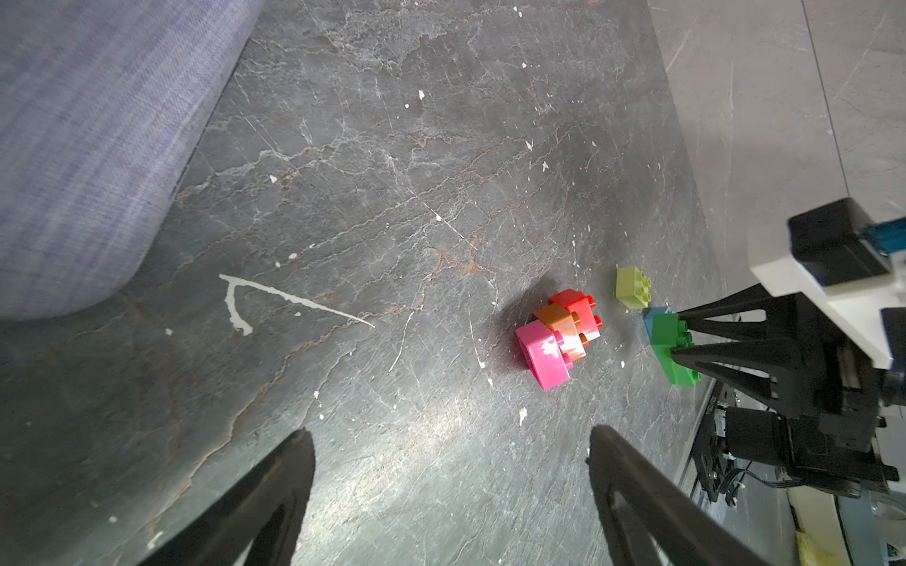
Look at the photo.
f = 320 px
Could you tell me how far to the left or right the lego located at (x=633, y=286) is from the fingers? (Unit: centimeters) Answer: right by 18.7cm
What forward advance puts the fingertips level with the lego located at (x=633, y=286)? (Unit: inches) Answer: 8.7in
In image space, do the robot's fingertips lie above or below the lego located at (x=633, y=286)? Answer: below
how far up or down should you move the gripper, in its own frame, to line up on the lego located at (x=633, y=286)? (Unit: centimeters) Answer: down by 7.3cm
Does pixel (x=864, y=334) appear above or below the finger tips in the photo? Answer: above
